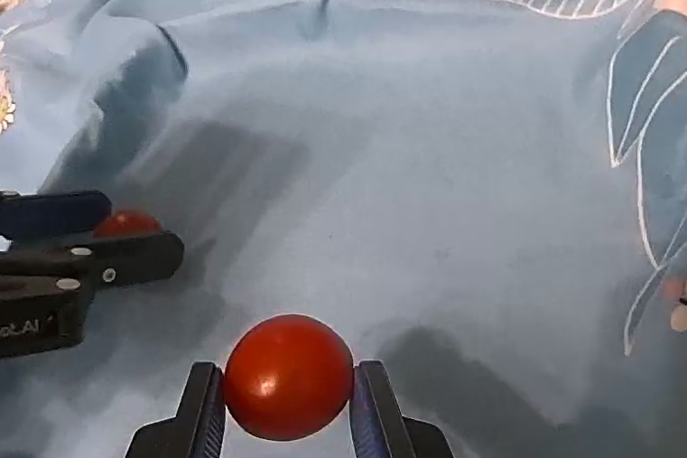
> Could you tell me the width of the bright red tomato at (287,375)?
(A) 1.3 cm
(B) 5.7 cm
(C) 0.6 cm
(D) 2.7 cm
D
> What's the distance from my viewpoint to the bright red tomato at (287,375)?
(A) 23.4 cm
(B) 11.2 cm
B
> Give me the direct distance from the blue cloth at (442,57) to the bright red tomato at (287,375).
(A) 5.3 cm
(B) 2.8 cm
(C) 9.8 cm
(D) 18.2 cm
D
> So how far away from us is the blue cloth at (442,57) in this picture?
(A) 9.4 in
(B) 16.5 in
A
